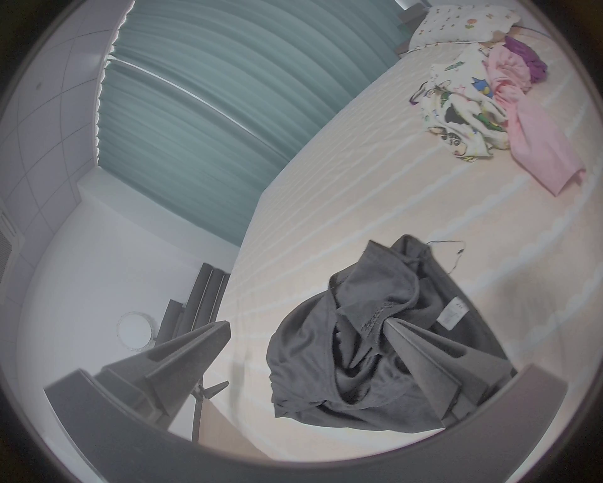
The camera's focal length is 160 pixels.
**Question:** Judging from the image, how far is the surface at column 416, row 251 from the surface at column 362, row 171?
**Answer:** approximately 27.2cm

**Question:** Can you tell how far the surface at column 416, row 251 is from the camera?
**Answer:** approximately 17.1cm

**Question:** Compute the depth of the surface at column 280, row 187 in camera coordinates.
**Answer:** approximately 96.8cm

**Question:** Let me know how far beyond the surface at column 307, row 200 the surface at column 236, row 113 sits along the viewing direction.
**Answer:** approximately 58.1cm

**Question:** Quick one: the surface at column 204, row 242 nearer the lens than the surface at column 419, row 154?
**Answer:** nope

